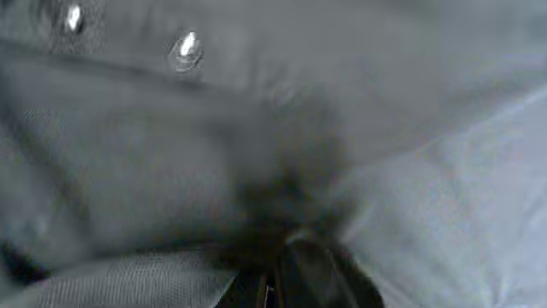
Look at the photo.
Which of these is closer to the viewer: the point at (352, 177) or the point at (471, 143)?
the point at (352, 177)
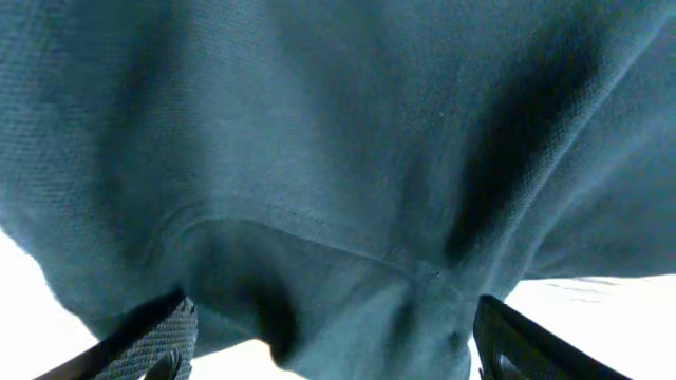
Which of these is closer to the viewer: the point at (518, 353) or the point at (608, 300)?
the point at (518, 353)
